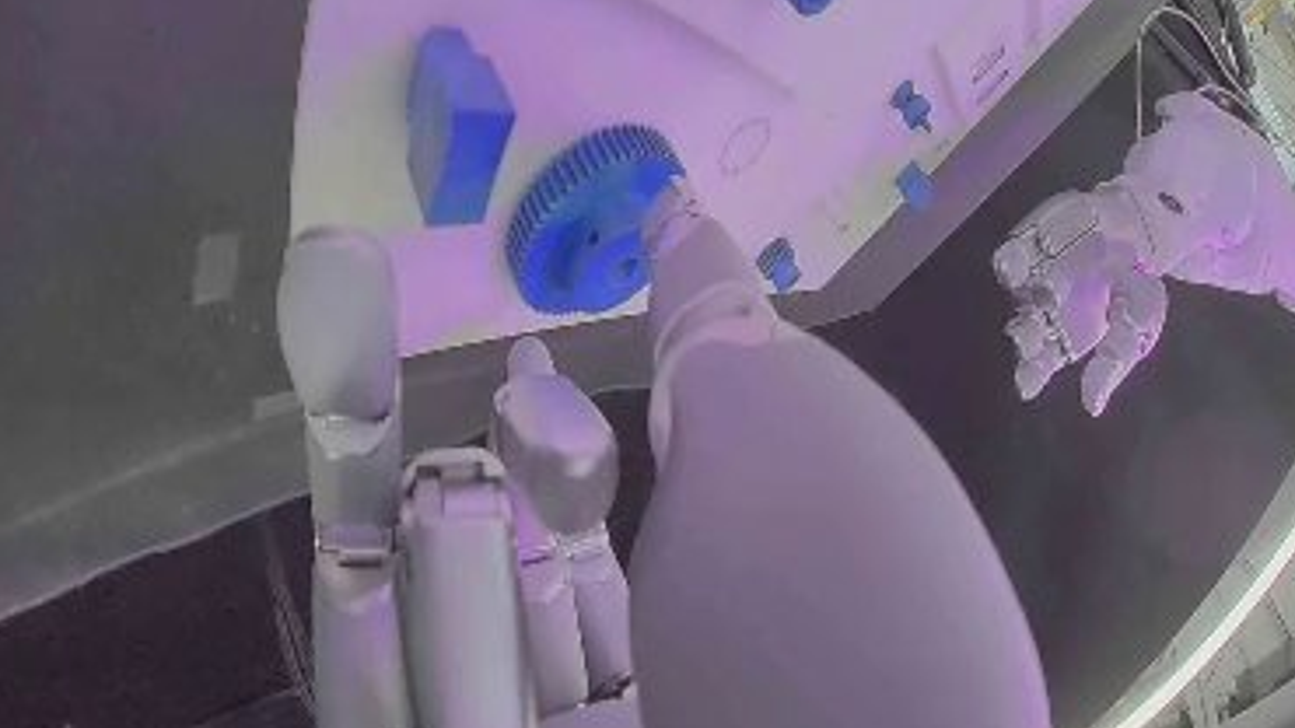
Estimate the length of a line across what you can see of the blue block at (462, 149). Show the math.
Real span ≈ 3.0 cm
Edge pixels: (462, 33), (462, 222)
Span in the image = 222 - 33 = 189 px
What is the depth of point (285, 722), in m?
0.434
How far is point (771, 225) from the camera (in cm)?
24.1
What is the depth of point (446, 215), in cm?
7.8
